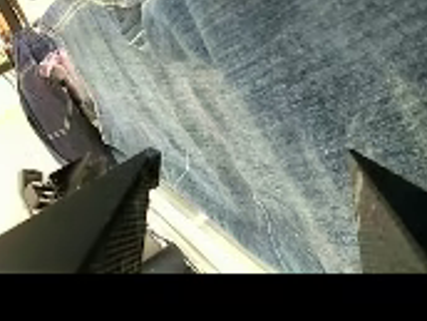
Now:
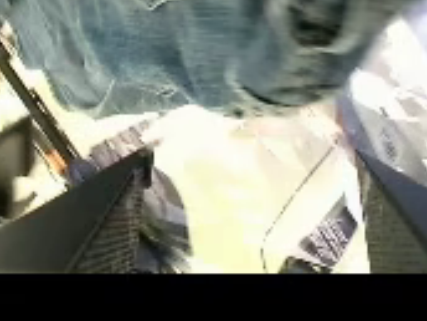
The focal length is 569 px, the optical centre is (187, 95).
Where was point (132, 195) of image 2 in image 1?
on the gripper
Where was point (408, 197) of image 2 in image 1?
on the gripper
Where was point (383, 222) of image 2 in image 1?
on the gripper
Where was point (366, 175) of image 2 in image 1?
on the gripper
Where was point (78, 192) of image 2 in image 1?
on the gripper
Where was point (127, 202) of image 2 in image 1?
on the gripper
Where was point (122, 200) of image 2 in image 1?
on the gripper
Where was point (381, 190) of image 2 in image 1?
on the gripper
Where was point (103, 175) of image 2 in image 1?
on the gripper
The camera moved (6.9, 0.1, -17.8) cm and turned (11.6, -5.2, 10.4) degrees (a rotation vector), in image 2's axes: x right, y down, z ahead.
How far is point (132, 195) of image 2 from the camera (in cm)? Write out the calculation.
Same point in image 1: it moves with the camera, so can't triangulate
Depth by eye: about 15.1 cm
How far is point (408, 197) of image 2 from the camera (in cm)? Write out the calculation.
Same point in image 1: it moves with the camera, so can't triangulate
Depth by eye: about 13.2 cm
